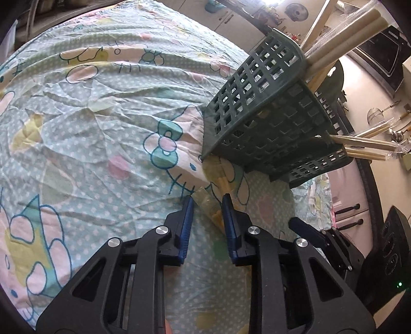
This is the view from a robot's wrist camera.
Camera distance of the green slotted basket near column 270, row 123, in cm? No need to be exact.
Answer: 11cm
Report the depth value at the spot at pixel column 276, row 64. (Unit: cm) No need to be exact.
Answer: 9cm
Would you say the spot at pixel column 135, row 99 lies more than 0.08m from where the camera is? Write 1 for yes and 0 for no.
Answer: 1
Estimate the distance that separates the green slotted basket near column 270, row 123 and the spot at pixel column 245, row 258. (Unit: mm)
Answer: 92mm
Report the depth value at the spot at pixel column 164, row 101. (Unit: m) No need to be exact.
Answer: 0.14m
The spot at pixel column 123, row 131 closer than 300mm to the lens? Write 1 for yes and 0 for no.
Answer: 1
